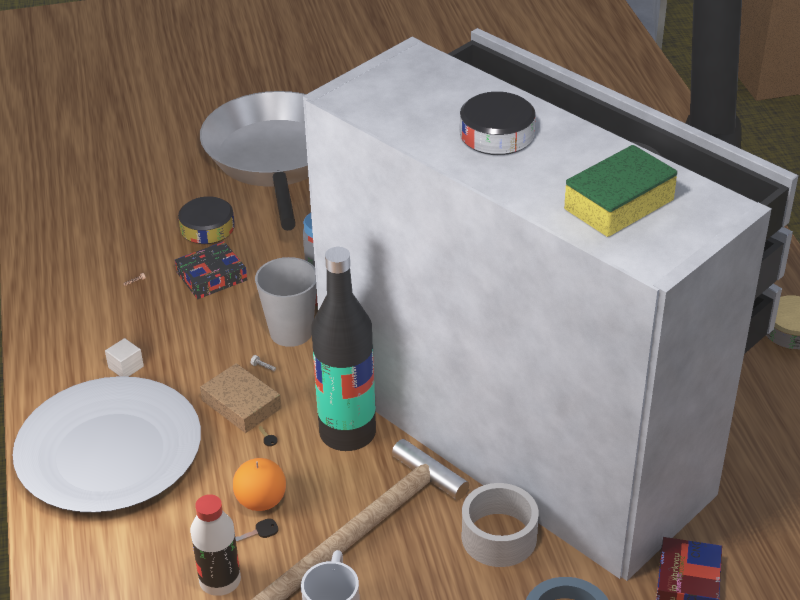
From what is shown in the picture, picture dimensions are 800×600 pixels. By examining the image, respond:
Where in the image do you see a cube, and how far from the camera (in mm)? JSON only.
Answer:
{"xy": [124, 358], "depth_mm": 1986}

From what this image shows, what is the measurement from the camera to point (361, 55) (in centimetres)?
264.9

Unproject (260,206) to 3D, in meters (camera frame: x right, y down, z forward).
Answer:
(-0.223, -0.149, 2.303)

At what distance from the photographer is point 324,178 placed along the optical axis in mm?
1759

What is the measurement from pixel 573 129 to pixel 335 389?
45.0 centimetres

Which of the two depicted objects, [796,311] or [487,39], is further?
[796,311]

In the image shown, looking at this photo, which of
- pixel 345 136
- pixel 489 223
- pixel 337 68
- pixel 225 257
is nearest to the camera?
pixel 489 223

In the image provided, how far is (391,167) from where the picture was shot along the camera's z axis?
1650 millimetres

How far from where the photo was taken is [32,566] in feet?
5.763

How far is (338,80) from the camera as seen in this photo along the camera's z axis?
68.44 inches

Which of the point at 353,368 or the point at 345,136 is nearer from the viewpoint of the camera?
the point at 345,136

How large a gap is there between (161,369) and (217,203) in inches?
13.56

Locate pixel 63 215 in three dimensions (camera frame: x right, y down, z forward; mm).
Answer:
(-535, -134, 2294)

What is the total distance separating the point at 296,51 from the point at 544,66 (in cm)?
96.0

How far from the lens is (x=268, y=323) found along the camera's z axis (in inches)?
80.16

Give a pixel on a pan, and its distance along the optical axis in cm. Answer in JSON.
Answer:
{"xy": [261, 143], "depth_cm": 243.1}

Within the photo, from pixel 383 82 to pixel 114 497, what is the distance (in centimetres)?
62.2

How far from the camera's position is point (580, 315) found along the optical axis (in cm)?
153.7

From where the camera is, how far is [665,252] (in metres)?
1.478
